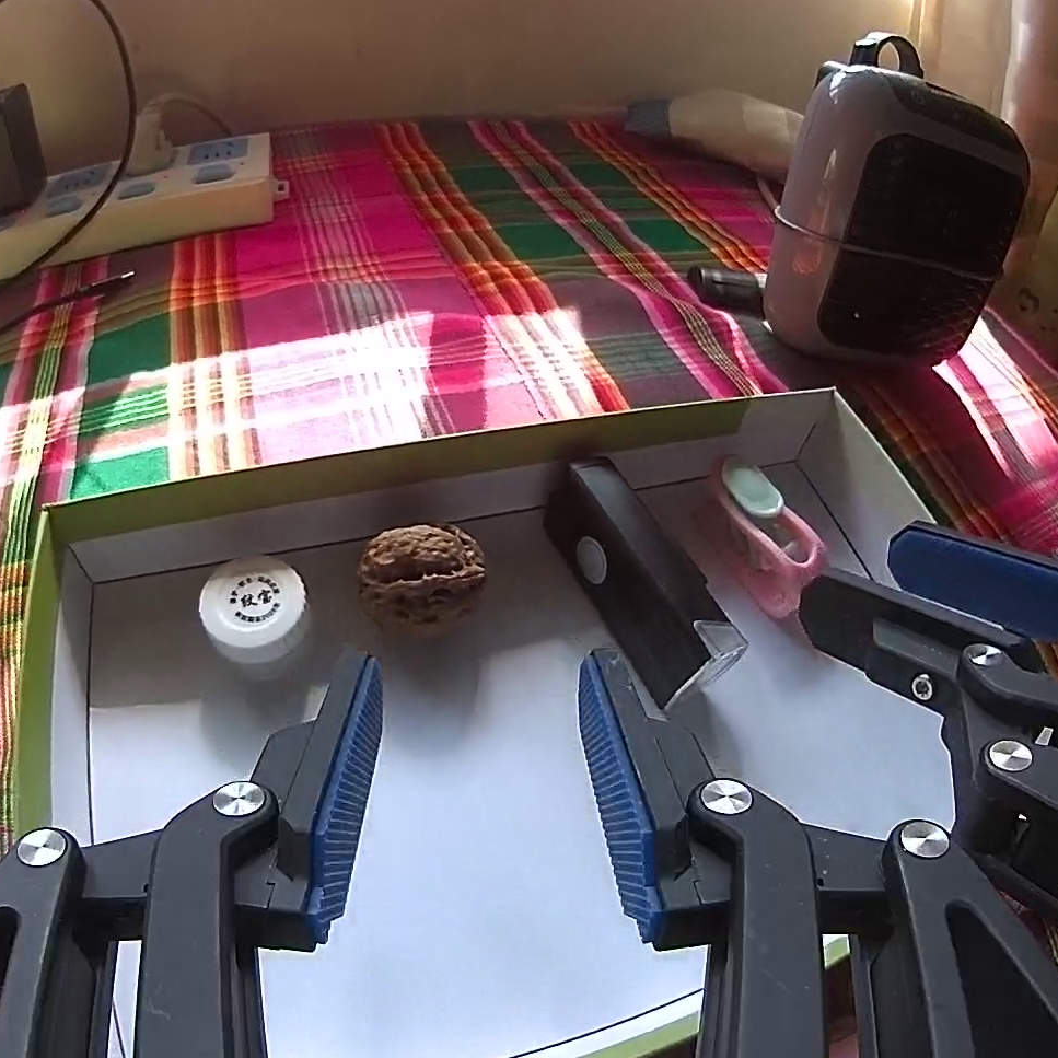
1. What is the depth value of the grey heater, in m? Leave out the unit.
0.209
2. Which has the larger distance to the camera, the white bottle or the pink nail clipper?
pink nail clipper
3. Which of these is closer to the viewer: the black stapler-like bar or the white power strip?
black stapler-like bar
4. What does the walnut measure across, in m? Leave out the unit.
0.031
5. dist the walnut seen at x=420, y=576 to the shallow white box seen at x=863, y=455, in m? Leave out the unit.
0.146
